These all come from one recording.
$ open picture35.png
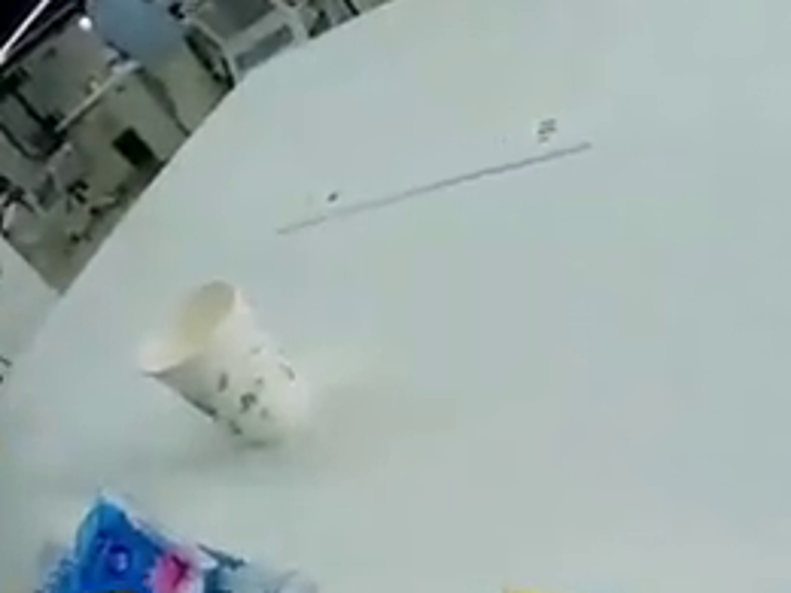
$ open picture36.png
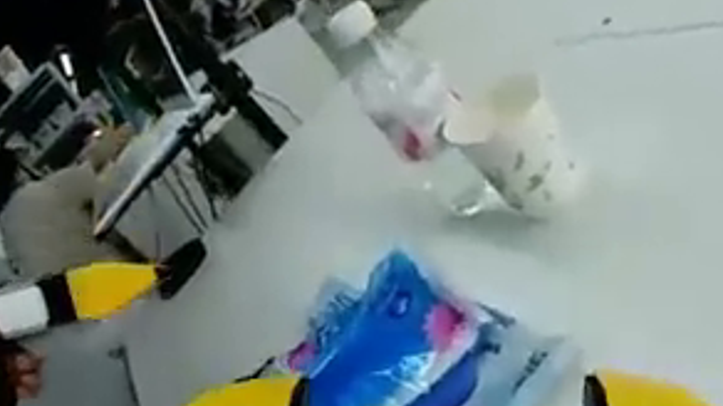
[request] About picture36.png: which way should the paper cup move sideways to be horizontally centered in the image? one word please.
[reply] Left.
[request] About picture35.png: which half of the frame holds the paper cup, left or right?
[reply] Left.
